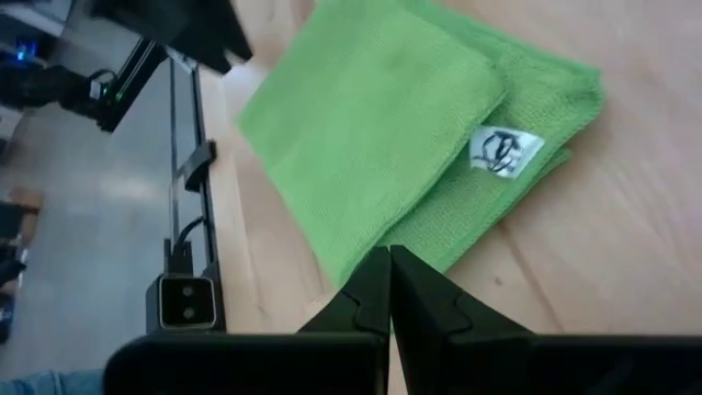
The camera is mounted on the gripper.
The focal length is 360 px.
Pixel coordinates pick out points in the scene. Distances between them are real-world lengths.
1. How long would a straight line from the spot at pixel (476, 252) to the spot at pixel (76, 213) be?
4.60 meters.
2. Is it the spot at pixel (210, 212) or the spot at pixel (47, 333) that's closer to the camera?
The spot at pixel (210, 212).
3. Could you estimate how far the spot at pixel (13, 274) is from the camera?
4.32 meters.
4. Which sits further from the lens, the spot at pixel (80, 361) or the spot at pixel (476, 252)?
The spot at pixel (80, 361).
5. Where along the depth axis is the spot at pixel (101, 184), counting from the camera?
3.39 meters.
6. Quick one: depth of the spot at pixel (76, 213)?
3.69 meters.
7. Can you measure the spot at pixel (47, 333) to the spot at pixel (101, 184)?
1.53 meters.
